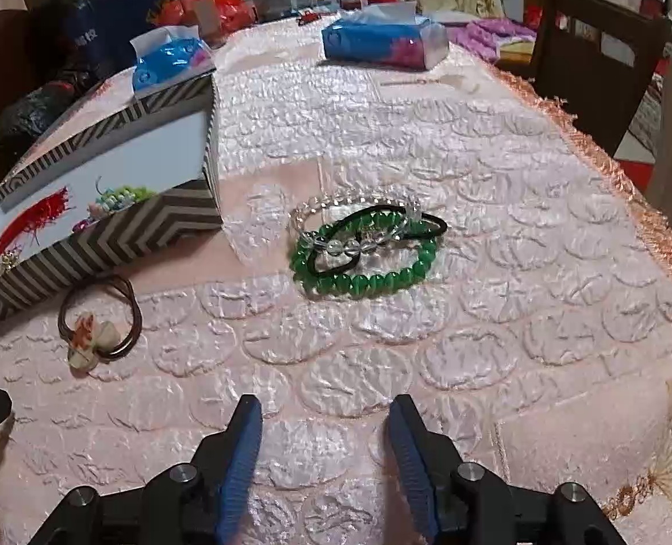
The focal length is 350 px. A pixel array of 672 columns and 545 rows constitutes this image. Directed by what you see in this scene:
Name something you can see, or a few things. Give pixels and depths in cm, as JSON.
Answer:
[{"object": "tabletop", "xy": [432, 356], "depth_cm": 13.4}]

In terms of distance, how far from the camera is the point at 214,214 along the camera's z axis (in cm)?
19.0

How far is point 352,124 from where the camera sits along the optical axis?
0.265 m

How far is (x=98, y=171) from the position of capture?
0.292 meters

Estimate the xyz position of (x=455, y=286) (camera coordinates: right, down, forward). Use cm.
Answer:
(5.4, 0.6, 15.5)

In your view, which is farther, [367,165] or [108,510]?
[367,165]

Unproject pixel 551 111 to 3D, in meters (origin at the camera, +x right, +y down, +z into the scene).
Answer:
(0.200, -0.157, 0.262)

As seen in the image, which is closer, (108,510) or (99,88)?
(108,510)

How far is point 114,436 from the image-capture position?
0.122 metres

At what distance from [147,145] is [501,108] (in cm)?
33.4

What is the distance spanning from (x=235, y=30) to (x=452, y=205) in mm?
748

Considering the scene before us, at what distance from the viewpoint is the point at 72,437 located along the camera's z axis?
12.2 cm

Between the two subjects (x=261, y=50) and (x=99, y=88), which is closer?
(x=261, y=50)

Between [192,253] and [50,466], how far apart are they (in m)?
0.141

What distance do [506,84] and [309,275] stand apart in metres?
0.326

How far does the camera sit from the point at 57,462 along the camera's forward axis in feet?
0.371

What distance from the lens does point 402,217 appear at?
18.0 centimetres

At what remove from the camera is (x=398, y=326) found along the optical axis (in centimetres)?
14.5
